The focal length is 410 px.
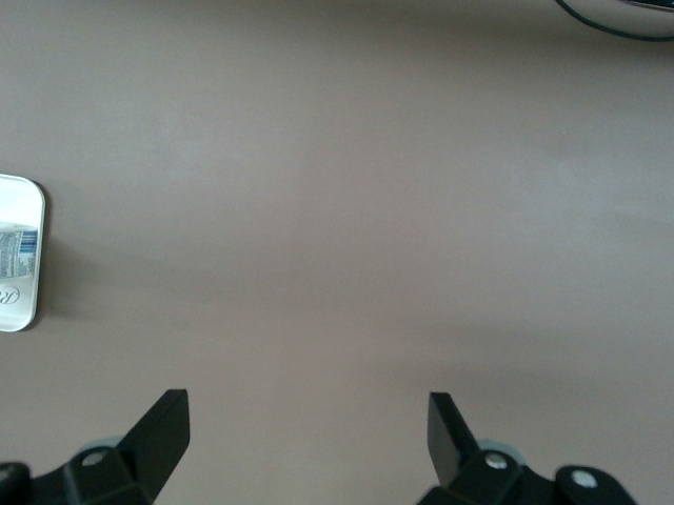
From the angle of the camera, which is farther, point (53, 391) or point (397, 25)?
point (53, 391)

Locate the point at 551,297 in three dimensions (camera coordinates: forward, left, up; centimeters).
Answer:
(59.5, -31.1, -6.3)

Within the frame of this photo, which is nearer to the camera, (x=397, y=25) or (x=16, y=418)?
(x=397, y=25)

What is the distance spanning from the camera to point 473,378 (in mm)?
605

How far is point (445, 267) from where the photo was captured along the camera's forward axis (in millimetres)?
589

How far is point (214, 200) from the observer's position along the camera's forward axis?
57.5 centimetres

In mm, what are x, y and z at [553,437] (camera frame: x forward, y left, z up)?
(616, -326, -279)

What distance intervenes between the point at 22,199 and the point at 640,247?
0.88 m

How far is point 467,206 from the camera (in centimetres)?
58.0

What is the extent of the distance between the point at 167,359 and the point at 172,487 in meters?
0.20

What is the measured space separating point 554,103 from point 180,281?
1.928ft

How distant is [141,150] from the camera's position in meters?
0.57

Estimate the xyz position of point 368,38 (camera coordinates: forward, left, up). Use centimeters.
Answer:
(55.6, -3.9, 29.6)

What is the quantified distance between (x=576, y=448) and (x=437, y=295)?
0.33m

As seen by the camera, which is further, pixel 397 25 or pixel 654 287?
pixel 654 287

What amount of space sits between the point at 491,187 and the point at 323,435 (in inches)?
17.32

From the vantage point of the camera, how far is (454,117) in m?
0.57

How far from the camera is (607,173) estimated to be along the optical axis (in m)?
0.58

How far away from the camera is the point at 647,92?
56.7 cm

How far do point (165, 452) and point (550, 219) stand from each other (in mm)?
589

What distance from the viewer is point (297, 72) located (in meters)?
0.56
